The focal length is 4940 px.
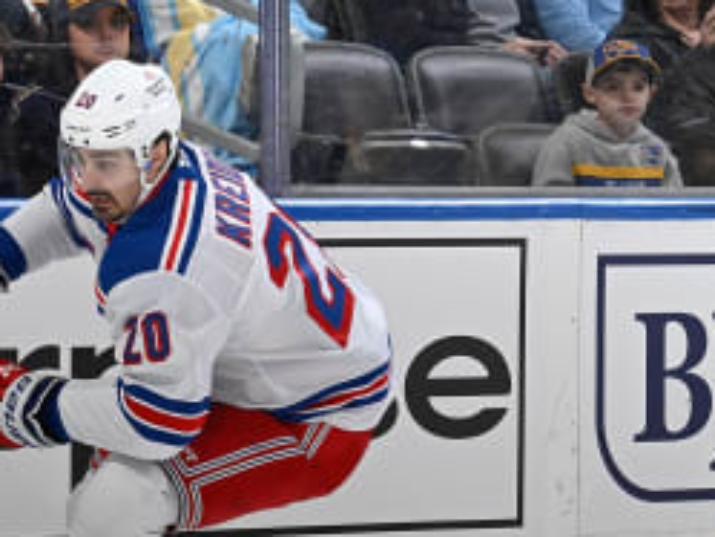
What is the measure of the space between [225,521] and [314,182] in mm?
1304

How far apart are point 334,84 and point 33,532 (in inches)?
45.7

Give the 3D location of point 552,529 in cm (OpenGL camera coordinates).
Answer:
(40, -53, -1004)

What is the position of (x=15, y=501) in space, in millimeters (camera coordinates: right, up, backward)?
(-645, -439, -9307)

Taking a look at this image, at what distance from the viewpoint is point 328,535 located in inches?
383

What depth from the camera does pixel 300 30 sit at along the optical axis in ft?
32.2

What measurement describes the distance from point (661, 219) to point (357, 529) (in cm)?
98

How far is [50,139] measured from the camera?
31.1 feet

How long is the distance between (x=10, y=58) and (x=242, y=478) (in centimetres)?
123

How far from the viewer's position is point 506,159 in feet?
33.2

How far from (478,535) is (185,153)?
182 centimetres

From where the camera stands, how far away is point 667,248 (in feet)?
33.5

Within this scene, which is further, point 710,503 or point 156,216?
point 710,503

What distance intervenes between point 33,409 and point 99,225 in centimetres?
67

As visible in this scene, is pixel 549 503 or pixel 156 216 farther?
pixel 549 503

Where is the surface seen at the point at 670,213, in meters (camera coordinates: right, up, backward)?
(0.65, 0.11, -10.22)

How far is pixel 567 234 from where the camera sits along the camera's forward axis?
394 inches

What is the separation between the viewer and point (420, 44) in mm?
9937

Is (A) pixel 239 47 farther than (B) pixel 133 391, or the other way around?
(A) pixel 239 47

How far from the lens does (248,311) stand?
27.2 ft

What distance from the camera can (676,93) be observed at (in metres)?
10.4
